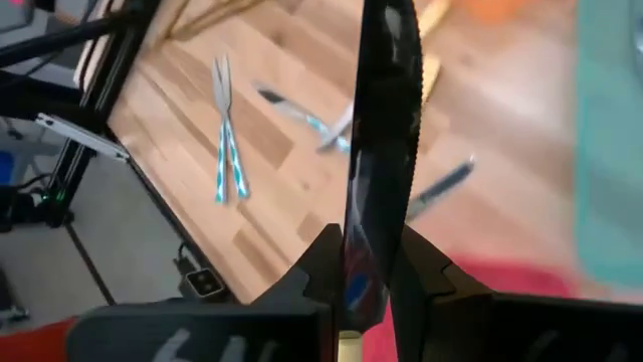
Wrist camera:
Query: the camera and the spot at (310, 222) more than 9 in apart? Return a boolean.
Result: True
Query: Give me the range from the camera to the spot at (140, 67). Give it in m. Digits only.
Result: 0.609
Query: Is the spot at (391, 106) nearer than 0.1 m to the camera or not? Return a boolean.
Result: True
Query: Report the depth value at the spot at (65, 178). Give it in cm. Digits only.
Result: 71.6
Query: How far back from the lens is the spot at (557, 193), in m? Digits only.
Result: 0.287
